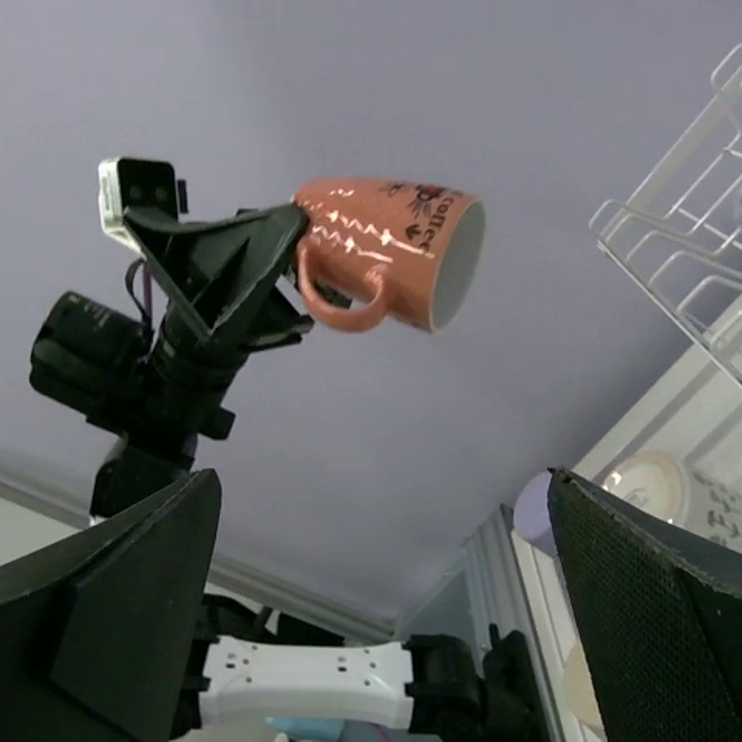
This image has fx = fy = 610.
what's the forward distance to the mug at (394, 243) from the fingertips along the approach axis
127 millimetres

